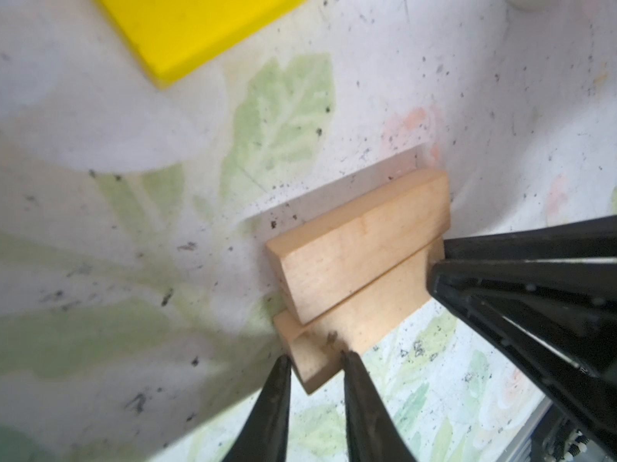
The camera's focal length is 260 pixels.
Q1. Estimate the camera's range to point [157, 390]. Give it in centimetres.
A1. 8.2 cm

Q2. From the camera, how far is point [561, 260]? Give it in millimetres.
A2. 93 mm

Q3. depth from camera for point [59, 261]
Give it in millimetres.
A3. 65 mm

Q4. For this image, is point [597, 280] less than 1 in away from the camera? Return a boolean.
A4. False

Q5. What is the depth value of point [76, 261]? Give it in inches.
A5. 2.6 in

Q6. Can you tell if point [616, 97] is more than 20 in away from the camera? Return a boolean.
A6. False

